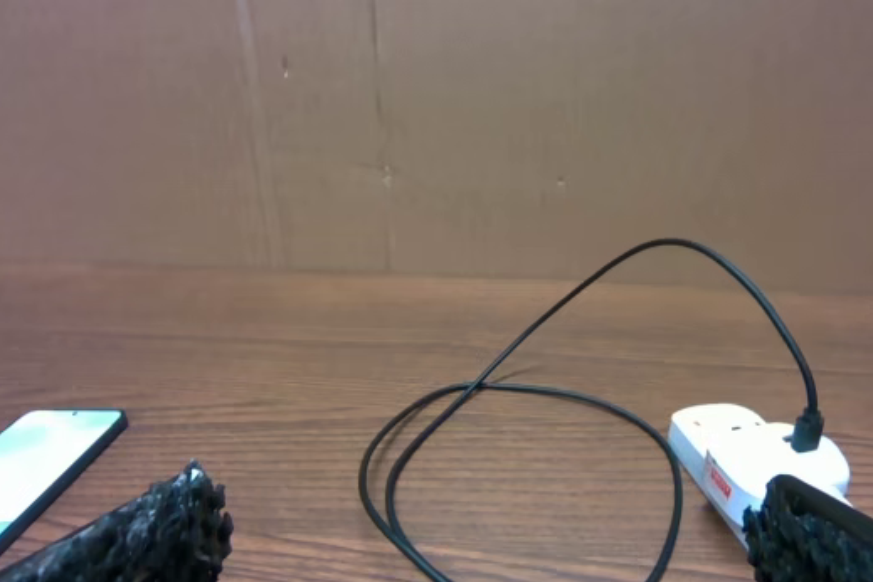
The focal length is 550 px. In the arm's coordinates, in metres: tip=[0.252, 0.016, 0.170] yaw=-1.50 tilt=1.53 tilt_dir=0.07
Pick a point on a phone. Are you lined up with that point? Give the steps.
Phone: pixel (26, 465)
Going straight down, the gripper lands: below the image
Offset right in the image ≈ -0.300 m
Offset up in the image ≈ 0.191 m
Image right, in the arm's axes = (cos(yaw), sin(yaw)) = (cos(-1.50), sin(-1.50)) = (0.071, -0.997)
Image up, in the arm's axes = (-sin(yaw), cos(yaw)) = (0.997, 0.071)
Move = offset right × image right + offset up × image up = -0.300 × (0.071, -0.997) + 0.191 × (0.997, 0.071) = (0.169, 0.313) m
New position = tip + move = (0.252, 0.016) + (0.169, 0.313) = (0.421, 0.329) m
Distance to move = √(0.169² + 0.313²) = 0.356 m
Lined up (within 0.02 m)? 0.356 ≥ 0.02, so no
